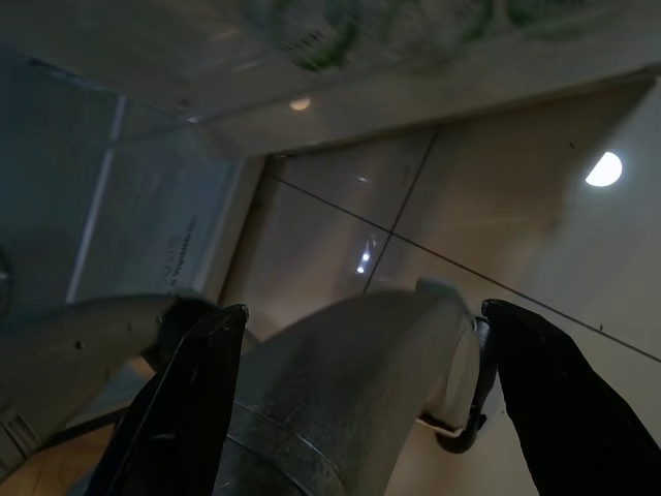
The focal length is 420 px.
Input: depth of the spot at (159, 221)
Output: ~60.5 cm
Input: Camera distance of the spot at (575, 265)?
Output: ~50.8 cm
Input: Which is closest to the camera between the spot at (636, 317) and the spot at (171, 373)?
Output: The spot at (171, 373)
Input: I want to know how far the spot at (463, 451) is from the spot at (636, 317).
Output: ~26.7 cm
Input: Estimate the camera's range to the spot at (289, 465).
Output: ~12.3 cm
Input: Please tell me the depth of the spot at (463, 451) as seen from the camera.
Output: ~54.8 cm
